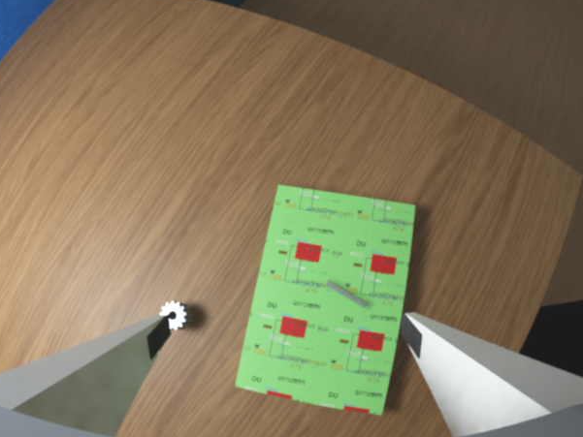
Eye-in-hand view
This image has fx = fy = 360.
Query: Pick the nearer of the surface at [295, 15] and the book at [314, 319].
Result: book at [314, 319]
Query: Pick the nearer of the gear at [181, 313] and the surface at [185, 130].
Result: gear at [181, 313]
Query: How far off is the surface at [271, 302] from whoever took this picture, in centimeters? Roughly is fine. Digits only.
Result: 35
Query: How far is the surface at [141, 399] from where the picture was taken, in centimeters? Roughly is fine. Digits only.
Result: 35
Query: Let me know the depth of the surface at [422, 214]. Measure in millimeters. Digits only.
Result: 372
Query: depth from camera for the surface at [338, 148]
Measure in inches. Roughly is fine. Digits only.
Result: 16
